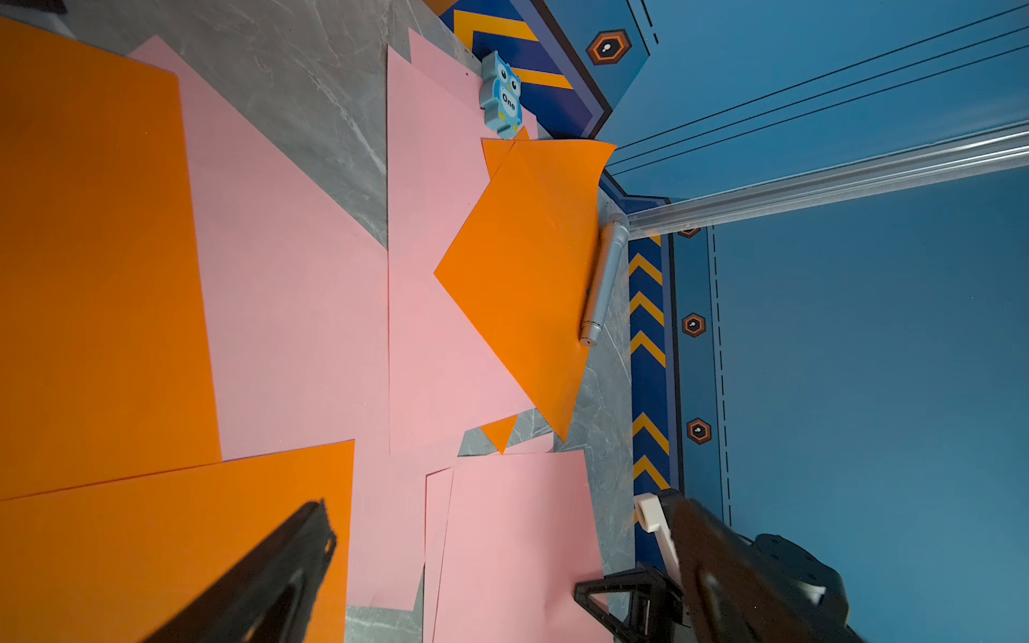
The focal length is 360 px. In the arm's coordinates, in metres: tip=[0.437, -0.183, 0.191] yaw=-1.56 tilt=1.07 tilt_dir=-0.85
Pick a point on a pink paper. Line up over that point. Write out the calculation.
Pink paper: pixel (520, 552)
Spot straight below the gripper: (248, 444)
Error right in the image ≈ 0.264 m
Error up in the image ≈ -0.145 m
Image right, in the arm's axes = (cos(yaw), sin(yaw)) = (cos(-1.56), sin(-1.56)) = (0.011, -1.000)
Image up, in the arm's axes = (-sin(yaw), cos(yaw)) = (1.000, 0.011)
Move = error right × image right + error up × image up = 0.264 × (0.011, -1.000) + (-0.145) × (1.000, 0.011) = (-0.142, -0.266) m
Target = tip + move = (0.437, -0.183) + (-0.142, -0.266) = (0.295, -0.449) m
Length of the move = √((-0.142)² + (-0.266)²) = 0.302 m
Already lined up (within 0.02 m)? 0.302 ≥ 0.02, so no
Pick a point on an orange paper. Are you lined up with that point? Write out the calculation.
Orange paper: pixel (516, 266)
Spot straight below the gripper: (248, 444)
Error right in the image ≈ 0.252 m
Error up in the image ≈ 0.147 m
Image right, in the arm's axes = (cos(yaw), sin(yaw)) = (cos(-1.56), sin(-1.56)) = (0.011, -1.000)
Image up, in the arm's axes = (-sin(yaw), cos(yaw)) = (1.000, 0.011)
Move = error right × image right + error up × image up = 0.252 × (0.011, -1.000) + 0.147 × (1.000, 0.011) = (0.150, -0.250) m
Target = tip + move = (0.437, -0.183) + (0.150, -0.250) = (0.587, -0.433) m
Length of the move = √(0.150² + (-0.250)²) = 0.292 m
Lined up (within 0.02 m)? 0.292 ≥ 0.02, so no
